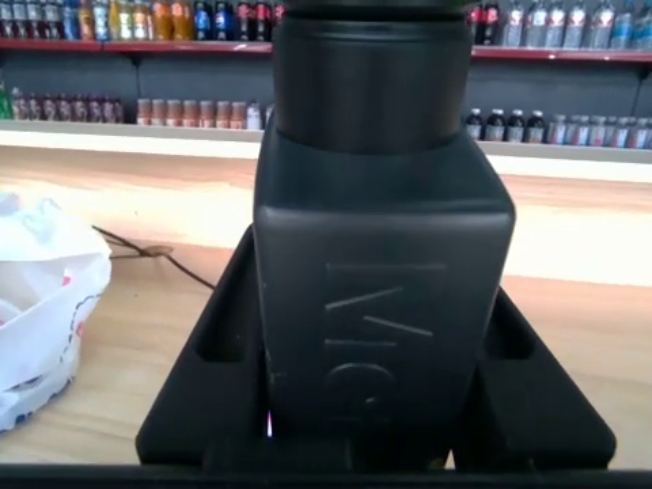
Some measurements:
i need the depth for the black pump bottle @ x=381, y=294
Use centimetres. Answer in JSON. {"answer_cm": 6.5}
Determine whether the spot at x=613, y=348 or the spot at x=363, y=419 is closer to the camera. Answer in JSON. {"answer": "spot at x=363, y=419"}
dist the black pump bottle @ x=381, y=294 to the spot at x=363, y=419 (centimetres)? Answer in JSON. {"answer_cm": 2.8}
In terms of distance to the camera, which is greater: the spot at x=649, y=106 or the spot at x=338, y=368? Answer in JSON. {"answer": "spot at x=649, y=106"}
dist the spot at x=649, y=106 to the spot at x=613, y=348 (centimetres)? Answer in JSON. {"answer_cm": 187.4}
